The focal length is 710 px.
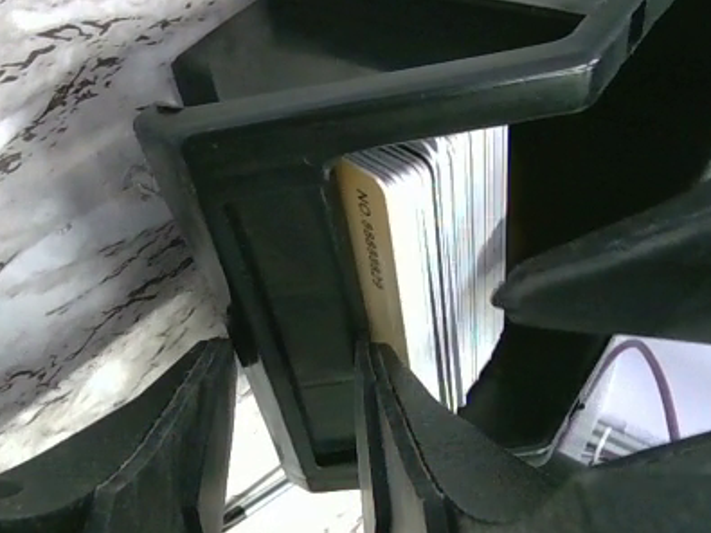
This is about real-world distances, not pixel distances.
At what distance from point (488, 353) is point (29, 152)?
0.117 m

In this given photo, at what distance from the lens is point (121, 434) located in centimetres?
9.1

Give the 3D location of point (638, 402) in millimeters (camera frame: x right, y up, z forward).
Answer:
(308, -148, 780)

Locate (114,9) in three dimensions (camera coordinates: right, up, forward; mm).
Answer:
(-43, 46, 123)

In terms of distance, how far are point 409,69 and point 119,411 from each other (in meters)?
0.066

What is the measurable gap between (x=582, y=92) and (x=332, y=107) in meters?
0.036

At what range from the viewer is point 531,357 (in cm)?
19.5

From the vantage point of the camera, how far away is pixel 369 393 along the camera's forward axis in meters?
0.128

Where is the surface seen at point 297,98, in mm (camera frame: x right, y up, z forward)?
(-9, 26, 108)

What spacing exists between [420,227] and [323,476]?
7.8 cm

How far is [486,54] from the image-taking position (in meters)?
0.106

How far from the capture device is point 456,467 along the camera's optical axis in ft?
0.271

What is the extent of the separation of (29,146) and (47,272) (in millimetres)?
25

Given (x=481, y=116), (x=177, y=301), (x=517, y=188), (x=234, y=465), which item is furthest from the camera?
(x=517, y=188)

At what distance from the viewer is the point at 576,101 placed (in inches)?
4.10

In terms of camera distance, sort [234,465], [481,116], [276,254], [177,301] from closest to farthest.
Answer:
[481,116], [276,254], [177,301], [234,465]

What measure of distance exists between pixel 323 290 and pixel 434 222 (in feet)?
0.080

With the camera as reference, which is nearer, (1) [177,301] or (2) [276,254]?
(2) [276,254]

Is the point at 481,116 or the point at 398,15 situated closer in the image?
the point at 481,116

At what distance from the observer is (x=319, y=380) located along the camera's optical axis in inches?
5.95

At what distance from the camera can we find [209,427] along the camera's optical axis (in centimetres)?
12.4

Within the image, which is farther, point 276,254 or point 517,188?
point 517,188

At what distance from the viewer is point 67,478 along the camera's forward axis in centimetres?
7.6
